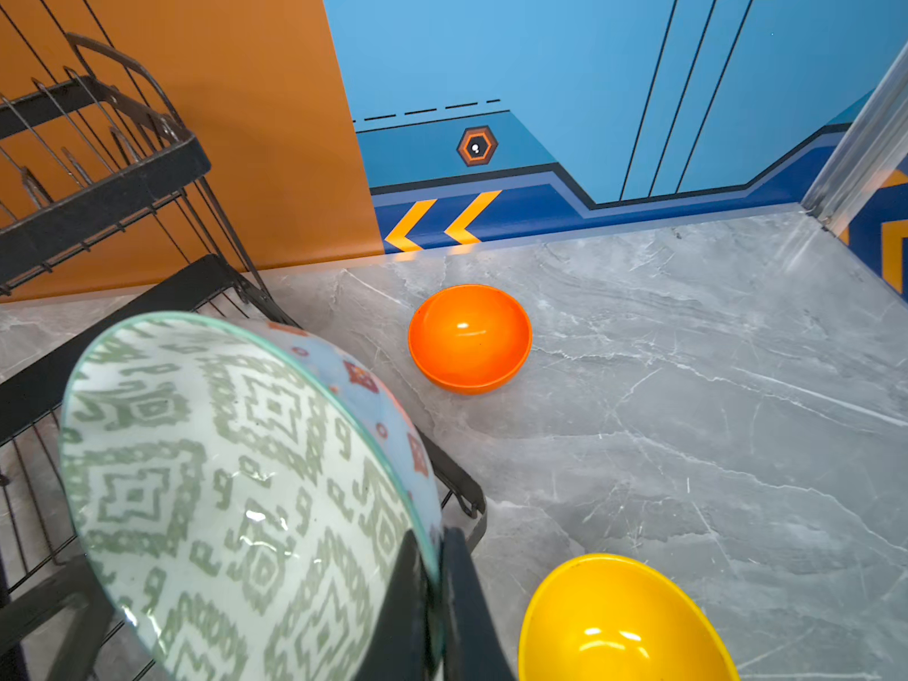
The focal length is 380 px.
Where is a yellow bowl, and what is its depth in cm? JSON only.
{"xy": [612, 622], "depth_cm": 23.8}
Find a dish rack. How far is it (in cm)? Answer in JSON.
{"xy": [6, 438], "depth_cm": 37.1}
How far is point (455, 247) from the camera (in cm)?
52.1
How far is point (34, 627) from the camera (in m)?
0.12
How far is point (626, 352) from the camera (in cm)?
38.4
